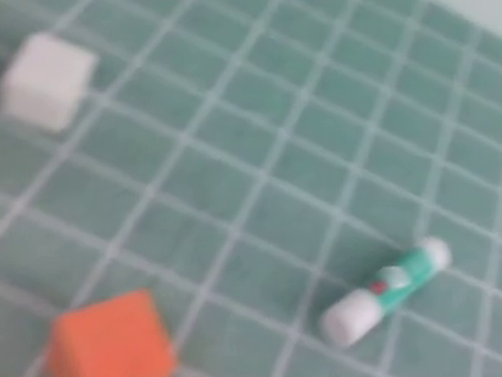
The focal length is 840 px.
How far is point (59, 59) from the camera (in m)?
0.446
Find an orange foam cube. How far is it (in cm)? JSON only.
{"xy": [110, 358], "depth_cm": 34.4}
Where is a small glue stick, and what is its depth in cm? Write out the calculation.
Position in the image: (349, 320)
Endpoints: (374, 275), (397, 305)
Apparent size = sqrt((397 - 374)^2 + (305 - 275)^2) = 38 px
Actual size ≈ 2.0 cm
Distance from the camera = focal length * actual size / apparent size = 840 * 2.0 / 38 = 44.2 cm
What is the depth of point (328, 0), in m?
0.639
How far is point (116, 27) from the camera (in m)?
0.532
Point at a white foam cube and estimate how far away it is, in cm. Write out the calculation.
Position in the image: (45, 83)
Endpoints: (28, 122), (62, 41)
Apparent size = sqrt((62 - 28)^2 + (122 - 41)^2) = 88 px
Actual size ≈ 4.6 cm
Distance from the camera = focal length * actual size / apparent size = 840 * 4.6 / 88 = 43.9 cm
